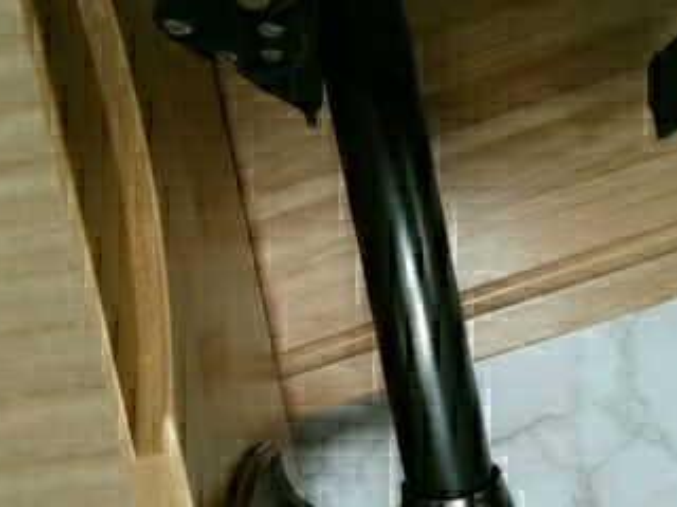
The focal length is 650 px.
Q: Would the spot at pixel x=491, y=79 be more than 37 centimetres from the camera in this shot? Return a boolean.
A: False
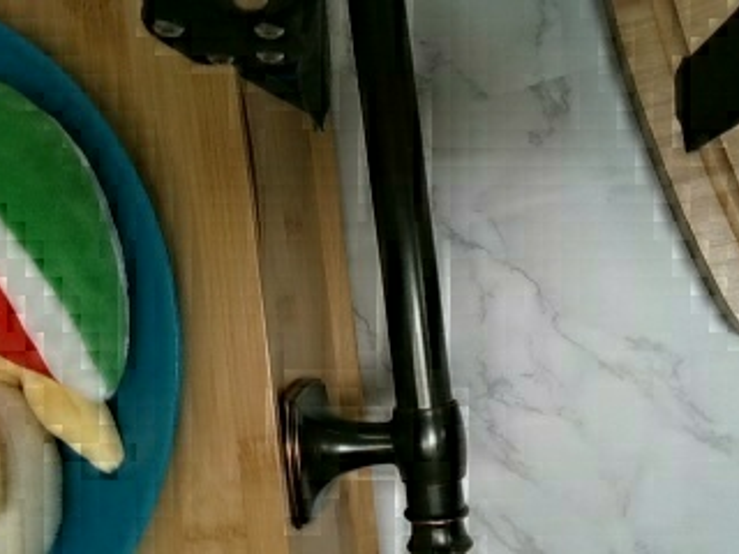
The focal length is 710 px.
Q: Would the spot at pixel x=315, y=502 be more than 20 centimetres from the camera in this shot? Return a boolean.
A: True
